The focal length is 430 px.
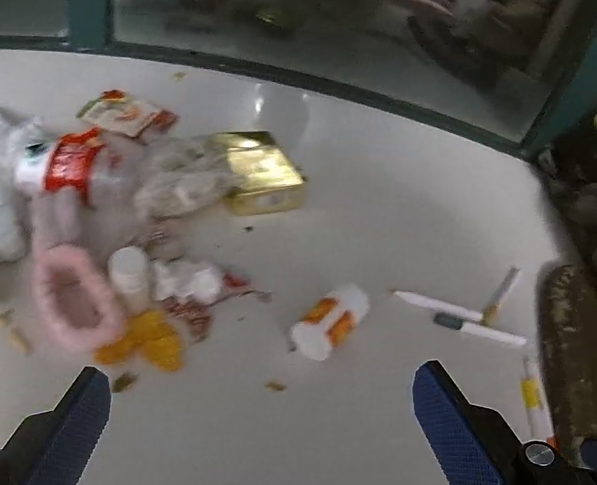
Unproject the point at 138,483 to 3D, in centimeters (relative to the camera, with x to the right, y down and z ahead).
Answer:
(-11.5, 17.8, 26.2)

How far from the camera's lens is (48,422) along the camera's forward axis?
0.252ft

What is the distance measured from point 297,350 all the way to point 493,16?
22.89 inches

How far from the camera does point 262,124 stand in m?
0.575

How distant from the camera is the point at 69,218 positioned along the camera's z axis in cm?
32.4

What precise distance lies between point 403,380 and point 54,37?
748mm

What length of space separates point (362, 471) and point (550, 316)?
31.1cm

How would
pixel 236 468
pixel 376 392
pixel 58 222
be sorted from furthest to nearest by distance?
pixel 376 392, pixel 58 222, pixel 236 468

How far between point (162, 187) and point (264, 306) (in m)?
0.150

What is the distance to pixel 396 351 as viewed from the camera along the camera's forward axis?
39.8cm

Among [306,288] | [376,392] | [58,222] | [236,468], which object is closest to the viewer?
[236,468]

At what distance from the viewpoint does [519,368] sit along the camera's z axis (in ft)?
1.385

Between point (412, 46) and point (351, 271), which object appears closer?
point (351, 271)

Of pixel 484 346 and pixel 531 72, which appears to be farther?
pixel 531 72

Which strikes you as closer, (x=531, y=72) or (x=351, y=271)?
(x=351, y=271)

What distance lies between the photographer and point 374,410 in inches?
13.86

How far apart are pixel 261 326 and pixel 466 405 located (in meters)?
0.300

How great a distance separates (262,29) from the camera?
61.0cm

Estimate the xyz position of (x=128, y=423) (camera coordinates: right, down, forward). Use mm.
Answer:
(-130, 140, 289)

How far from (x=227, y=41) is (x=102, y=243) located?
1.357ft

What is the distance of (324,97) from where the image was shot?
665 mm

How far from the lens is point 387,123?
2.182ft

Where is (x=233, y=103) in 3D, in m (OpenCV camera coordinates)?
(-0.092, -0.203, 0.593)
